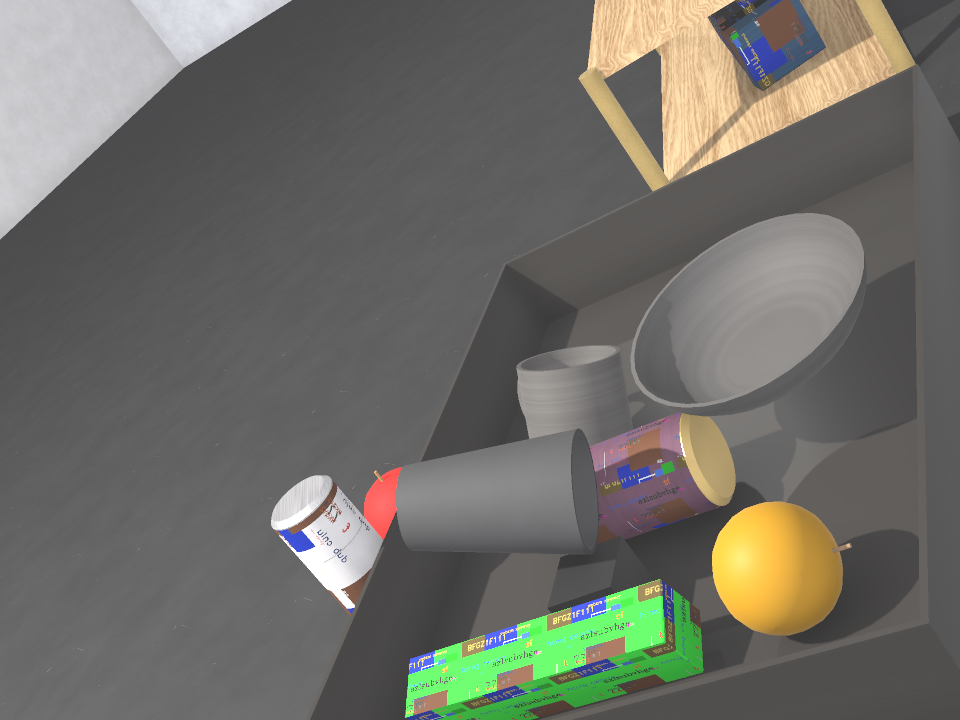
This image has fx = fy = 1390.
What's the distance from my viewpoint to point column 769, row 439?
That's 92.9 cm.
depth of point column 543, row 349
About 125.9 cm from the camera.
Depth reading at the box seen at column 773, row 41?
The box seen at column 773, row 41 sits about 138.9 cm away.
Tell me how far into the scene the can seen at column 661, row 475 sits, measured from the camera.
The camera is 87.5 cm from the can seen at column 661, row 475.
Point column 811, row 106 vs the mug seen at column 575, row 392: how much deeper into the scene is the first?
Point column 811, row 106 sits 34.1 cm further back.
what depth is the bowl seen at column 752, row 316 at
That's 94.5 cm.
